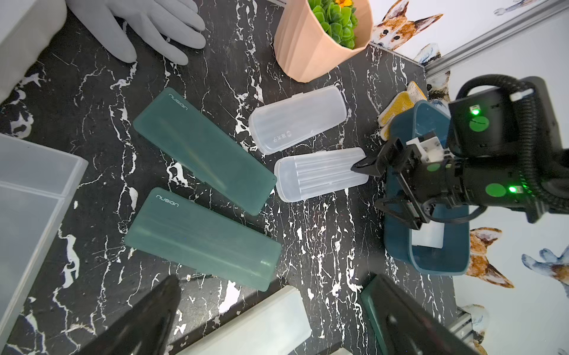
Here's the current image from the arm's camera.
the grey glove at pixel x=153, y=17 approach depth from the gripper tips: 10.2 inches
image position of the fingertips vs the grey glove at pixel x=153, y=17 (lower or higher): lower
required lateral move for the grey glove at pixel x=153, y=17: left
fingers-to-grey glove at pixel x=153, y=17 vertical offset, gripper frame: up: 5.6 inches
